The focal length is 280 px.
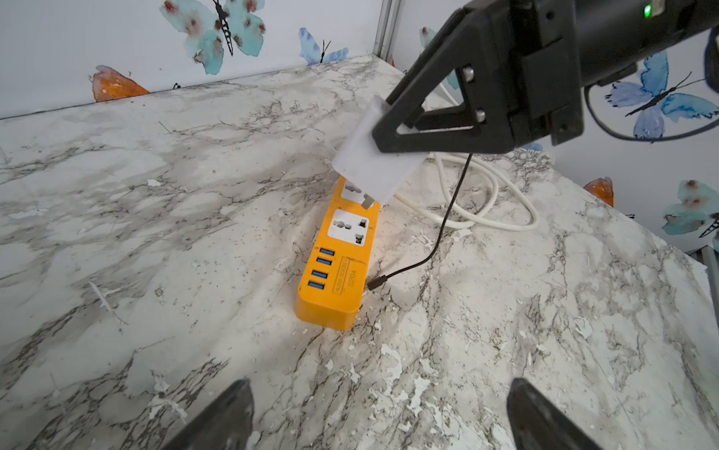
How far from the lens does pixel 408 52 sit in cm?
65.4

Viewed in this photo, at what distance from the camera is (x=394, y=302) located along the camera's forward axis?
25.8 cm

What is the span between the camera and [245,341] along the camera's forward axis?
21.2 centimetres

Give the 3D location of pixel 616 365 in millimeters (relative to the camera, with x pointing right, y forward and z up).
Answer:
(262, 267, -134)

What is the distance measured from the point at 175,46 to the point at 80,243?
0.29 meters

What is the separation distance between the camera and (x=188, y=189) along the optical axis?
290mm

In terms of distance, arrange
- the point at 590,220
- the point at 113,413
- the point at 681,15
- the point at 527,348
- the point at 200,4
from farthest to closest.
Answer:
the point at 590,220 → the point at 200,4 → the point at 527,348 → the point at 113,413 → the point at 681,15

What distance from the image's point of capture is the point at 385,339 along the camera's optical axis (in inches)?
9.24

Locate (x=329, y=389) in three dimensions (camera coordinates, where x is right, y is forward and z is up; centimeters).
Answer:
(-2.1, 20.3, -11.1)

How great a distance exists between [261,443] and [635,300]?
1.454 feet

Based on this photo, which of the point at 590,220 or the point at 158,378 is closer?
the point at 158,378

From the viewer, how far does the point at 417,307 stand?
0.853 ft

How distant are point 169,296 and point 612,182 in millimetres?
696

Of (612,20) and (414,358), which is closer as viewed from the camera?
(612,20)

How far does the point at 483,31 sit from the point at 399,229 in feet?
0.73

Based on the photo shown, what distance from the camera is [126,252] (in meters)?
0.24

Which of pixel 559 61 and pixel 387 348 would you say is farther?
pixel 387 348

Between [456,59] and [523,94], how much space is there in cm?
3.2

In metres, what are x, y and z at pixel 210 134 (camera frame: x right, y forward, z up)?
(-0.177, 0.349, 0.101)

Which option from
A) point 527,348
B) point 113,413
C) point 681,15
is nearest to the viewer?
point 681,15

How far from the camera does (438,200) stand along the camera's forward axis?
0.37 meters

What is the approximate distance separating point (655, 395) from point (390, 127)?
0.36m

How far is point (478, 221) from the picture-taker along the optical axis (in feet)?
1.14
